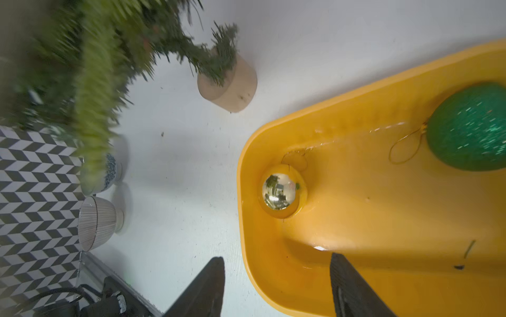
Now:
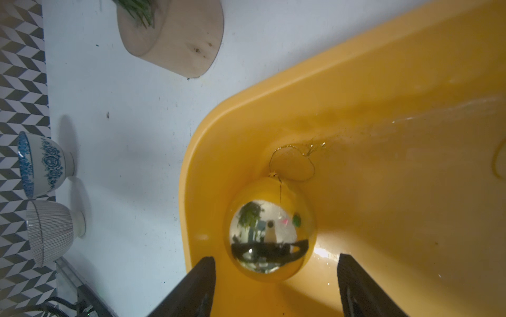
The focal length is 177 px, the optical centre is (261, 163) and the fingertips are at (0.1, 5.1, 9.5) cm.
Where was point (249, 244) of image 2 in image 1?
[272, 195]
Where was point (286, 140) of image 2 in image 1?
[292, 147]
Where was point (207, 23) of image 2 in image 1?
[249, 84]
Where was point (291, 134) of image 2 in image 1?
[295, 144]
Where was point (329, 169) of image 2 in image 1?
[314, 164]
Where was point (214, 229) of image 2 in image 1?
[249, 196]
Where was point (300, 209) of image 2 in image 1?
[299, 181]
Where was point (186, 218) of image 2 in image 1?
[240, 185]
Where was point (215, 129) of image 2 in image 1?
[260, 136]
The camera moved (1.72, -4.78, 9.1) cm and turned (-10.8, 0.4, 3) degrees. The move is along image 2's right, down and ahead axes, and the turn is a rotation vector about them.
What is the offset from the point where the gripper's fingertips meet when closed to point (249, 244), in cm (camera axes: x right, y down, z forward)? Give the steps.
In image 1: (272, 195)
Lens distortion: small
Without the rotation = (272, 195) rotated by (10.8, -0.4, -3) degrees = (271, 161)
Disparity in y = 161 - 244 = -83 px
Pixels from centre = 161 - 163 = -2 px
Depth = (focal length * move down - pixels from centre * move ahead) / disparity = (177 * (-4.78) - (-2) * 9.1) / (-83) = (-846.06 - (-18.2)) / (-83) = -827.86 / (-83) = 10.0 cm
Right of the camera ≈ -0.7 cm
Down from the camera ≈ 4.2 cm
From the fingertips = (right, down, depth) - fingertips = (-0.7, 4.2, 10.0) - (0.1, 5.1, 9.5) = (-0.8, -0.9, 0.5) cm
Between the fingers? maybe
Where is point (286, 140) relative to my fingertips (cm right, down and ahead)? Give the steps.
In image 1: (292, 147)
Lens distortion: small
Without the rotation = (292, 147) rotated by (10.8, -0.4, -3) degrees = (290, 111)
Disparity in y = 111 - 140 = -29 px
Pixels from centre = 111 - 163 = -52 px
Depth = (focal length * move down - pixels from centre * move ahead) / disparity = (177 * (-4.78) - (-52) * 9.1) / (-29) = (-846.06 - (-473.2)) / (-29) = -372.86 / (-29) = 12.9 cm
Right of the camera = (x - centre x) * depth / focal length = (286 - 261) * 12.9 / 177 = 1.8 cm
Down from the camera = (y - centre y) * depth / focal length = (140 - 163) * 12.9 / 177 = -1.7 cm
From the fingertips = (right, down, depth) - fingertips = (1.8, -1.7, 12.9) - (0.1, 5.1, 9.5) = (1.7, -6.8, 3.4) cm
Between the fingers? no
